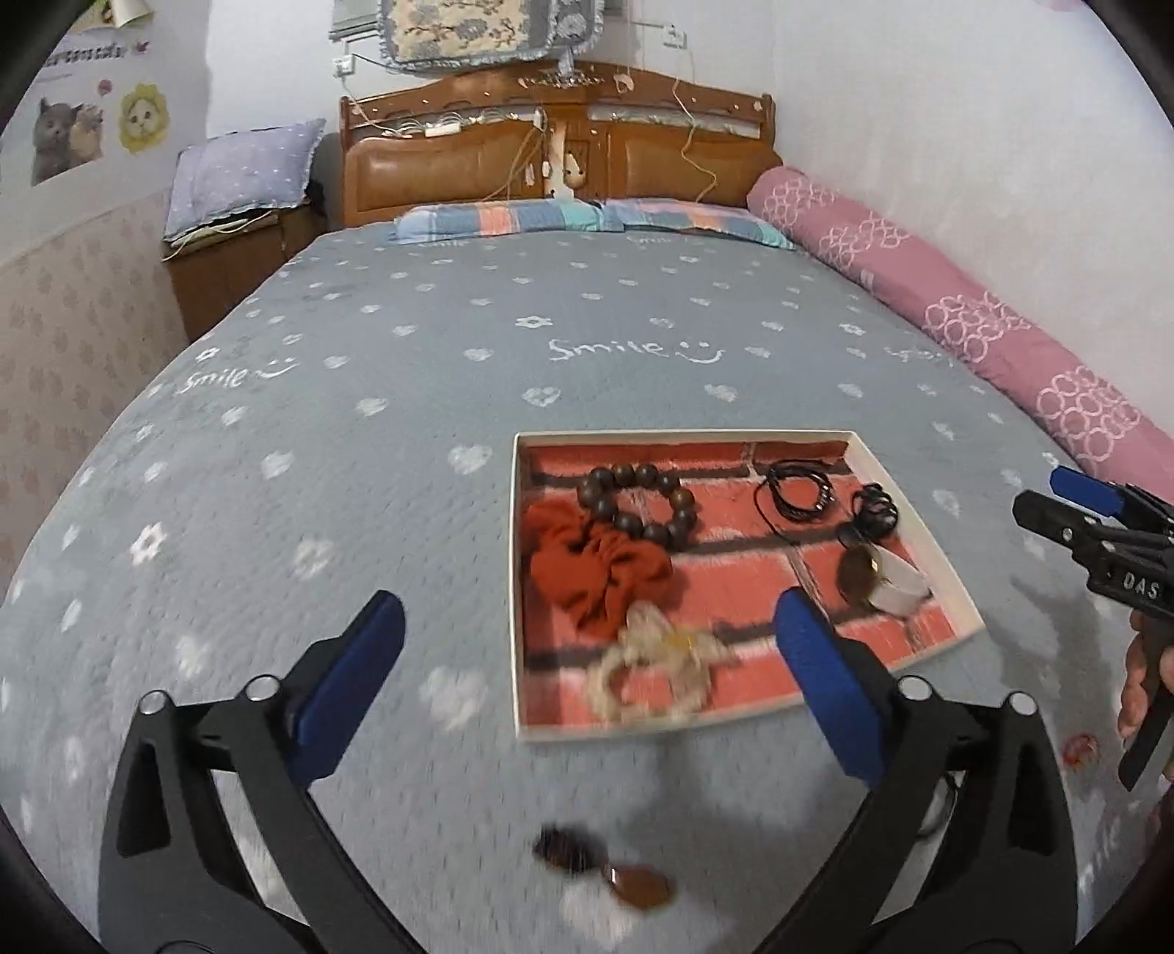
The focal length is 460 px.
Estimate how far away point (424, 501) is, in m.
0.352
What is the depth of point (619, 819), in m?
0.181
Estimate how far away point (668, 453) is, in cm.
39.2
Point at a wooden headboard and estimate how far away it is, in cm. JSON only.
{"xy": [483, 133], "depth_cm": 132.6}
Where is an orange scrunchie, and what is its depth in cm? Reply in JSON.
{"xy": [588, 568], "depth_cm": 26.7}
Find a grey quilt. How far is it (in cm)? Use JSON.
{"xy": [320, 455], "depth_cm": 38.9}
